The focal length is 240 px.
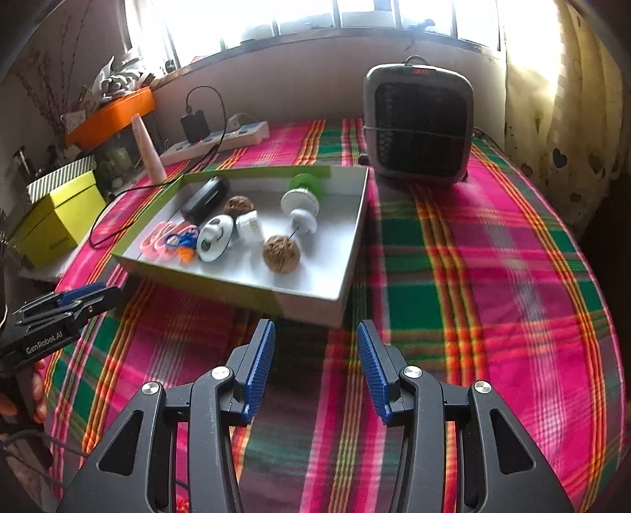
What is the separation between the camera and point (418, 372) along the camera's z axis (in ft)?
0.246

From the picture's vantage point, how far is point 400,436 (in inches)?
3.84

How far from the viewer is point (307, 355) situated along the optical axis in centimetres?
13.9

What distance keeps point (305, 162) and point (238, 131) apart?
0.209 meters

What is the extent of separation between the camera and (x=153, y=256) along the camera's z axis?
0.217 m

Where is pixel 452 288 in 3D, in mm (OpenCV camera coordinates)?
(99, 23, 155)

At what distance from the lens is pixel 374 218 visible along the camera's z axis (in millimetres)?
217

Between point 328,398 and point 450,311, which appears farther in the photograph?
point 450,311

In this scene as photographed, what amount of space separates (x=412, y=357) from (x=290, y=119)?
55.9 cm

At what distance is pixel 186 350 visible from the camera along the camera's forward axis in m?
0.149

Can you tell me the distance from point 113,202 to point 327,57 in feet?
1.843

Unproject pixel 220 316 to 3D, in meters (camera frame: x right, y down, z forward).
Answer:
(-0.070, 0.044, 0.166)

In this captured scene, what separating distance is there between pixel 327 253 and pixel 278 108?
473mm

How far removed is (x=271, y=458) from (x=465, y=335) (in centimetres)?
13.9

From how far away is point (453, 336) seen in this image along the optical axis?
0.432 ft

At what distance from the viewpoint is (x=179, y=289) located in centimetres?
18.2

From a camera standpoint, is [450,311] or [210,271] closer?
[450,311]

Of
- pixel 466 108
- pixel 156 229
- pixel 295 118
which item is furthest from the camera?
pixel 295 118

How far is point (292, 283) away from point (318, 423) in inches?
3.94

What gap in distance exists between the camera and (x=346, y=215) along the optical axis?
22.1cm

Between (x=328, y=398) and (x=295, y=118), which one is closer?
(x=328, y=398)

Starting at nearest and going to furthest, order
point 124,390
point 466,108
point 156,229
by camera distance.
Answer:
point 124,390 < point 466,108 < point 156,229

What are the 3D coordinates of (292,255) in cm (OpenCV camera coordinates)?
(-1.6, 0.0, 17.3)
